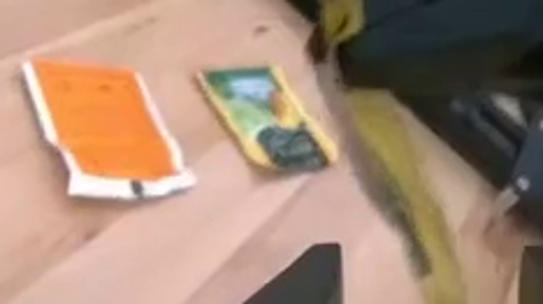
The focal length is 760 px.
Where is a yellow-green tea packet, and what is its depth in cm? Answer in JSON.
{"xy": [286, 142], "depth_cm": 42.5}
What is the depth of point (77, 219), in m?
0.310
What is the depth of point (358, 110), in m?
0.131
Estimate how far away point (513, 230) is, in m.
0.519
